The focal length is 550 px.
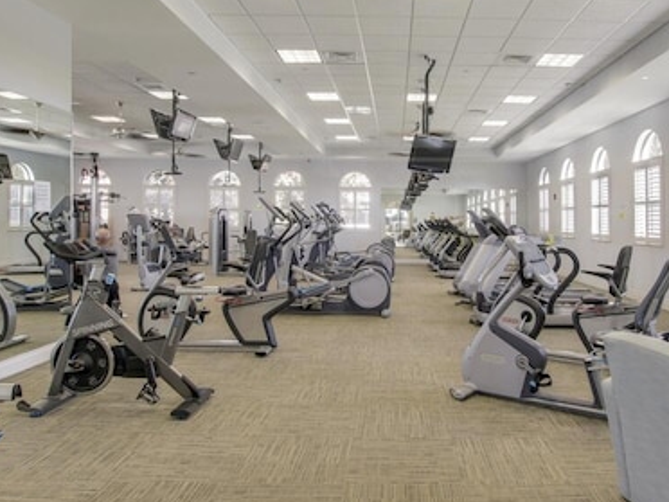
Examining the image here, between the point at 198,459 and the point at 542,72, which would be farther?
the point at 542,72

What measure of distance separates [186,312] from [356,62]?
4.66 meters

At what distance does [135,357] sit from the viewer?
13.9 feet

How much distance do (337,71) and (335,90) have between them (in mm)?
1300

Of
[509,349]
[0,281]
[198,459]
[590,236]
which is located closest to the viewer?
[198,459]

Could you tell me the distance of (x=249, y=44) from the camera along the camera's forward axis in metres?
7.08

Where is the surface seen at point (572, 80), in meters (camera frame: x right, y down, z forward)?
(3.75, -2.68, 8.20)

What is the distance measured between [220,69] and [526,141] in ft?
25.9

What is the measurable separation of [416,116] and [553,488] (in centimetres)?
932

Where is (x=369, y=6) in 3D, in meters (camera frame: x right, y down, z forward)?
(0.38, -2.53, 5.59)

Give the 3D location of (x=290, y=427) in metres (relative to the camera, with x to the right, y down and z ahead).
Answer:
(-0.27, 1.15, 3.78)

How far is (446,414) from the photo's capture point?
3.87 metres

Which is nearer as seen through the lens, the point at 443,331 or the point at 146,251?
the point at 443,331

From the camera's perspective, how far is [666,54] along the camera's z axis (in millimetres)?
5748

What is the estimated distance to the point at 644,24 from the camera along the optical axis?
5.74 m

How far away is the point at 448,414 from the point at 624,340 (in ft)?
5.83

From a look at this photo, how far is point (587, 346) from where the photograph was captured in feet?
16.6

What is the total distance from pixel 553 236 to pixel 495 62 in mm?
7626

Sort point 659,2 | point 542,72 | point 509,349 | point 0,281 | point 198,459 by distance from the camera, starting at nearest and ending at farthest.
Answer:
point 198,459, point 509,349, point 659,2, point 0,281, point 542,72

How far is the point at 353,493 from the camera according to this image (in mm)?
2850

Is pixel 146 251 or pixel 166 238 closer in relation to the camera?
pixel 166 238

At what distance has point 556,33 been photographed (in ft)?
20.0

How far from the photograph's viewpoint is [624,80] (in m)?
6.86
